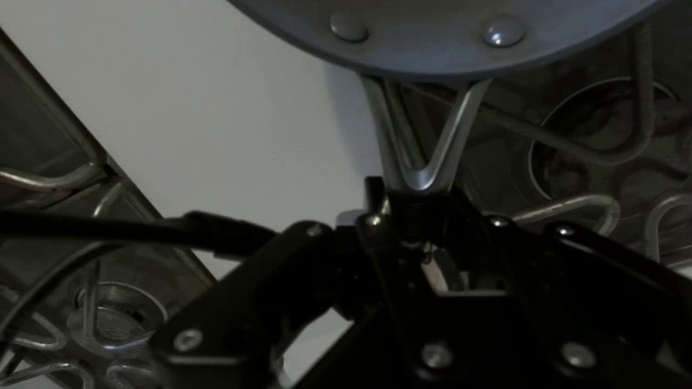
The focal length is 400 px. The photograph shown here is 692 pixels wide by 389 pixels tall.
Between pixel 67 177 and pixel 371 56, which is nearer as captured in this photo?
pixel 371 56

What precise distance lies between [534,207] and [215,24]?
205 mm

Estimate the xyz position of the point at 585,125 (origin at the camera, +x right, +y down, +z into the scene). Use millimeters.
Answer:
(129, -39, 216)

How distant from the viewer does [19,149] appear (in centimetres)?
26.2

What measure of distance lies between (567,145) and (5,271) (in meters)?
0.387

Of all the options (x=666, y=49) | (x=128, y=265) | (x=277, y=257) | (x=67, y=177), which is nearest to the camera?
(x=277, y=257)

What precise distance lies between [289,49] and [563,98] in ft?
0.481

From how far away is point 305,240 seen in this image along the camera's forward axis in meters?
0.115

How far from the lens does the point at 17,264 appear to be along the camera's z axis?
29.4cm

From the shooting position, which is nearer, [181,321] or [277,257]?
[181,321]

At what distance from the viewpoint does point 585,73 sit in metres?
0.205

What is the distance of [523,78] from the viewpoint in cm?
20.8

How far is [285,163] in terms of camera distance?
238mm

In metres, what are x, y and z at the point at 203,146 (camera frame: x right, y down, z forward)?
(-0.086, -0.030, 0.235)

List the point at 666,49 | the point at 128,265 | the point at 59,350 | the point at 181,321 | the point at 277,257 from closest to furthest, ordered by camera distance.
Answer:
1. the point at 181,321
2. the point at 277,257
3. the point at 666,49
4. the point at 128,265
5. the point at 59,350

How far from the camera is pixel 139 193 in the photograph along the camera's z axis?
10.06 inches

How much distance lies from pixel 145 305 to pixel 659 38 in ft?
1.201

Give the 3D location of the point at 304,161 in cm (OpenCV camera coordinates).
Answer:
(-2.6, -2.1, 23.7)

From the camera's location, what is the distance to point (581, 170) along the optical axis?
0.761ft

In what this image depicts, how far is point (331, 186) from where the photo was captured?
9.61 inches

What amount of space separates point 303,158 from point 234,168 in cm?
4.3

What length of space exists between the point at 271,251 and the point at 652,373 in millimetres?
86

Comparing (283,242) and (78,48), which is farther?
(78,48)
